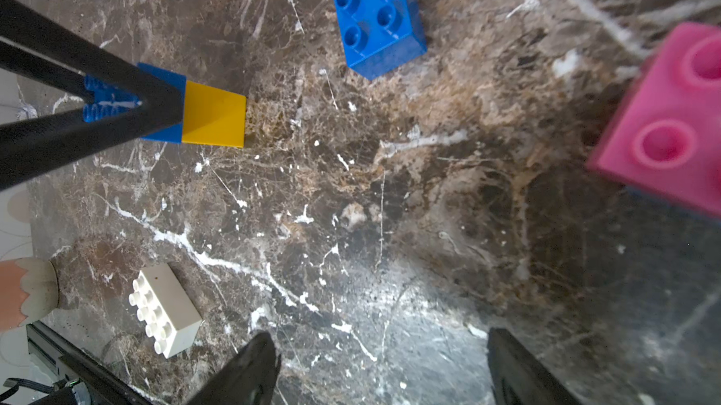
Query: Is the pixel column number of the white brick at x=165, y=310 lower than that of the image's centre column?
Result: yes
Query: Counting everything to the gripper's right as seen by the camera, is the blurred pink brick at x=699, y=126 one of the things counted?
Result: yes
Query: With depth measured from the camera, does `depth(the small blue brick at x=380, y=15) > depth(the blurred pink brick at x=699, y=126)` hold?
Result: yes
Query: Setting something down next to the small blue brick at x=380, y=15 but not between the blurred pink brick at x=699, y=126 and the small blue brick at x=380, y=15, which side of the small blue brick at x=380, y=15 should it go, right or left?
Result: left
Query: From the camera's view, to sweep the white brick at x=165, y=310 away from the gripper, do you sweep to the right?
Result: no
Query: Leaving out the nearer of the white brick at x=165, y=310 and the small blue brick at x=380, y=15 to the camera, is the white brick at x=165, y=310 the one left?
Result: yes
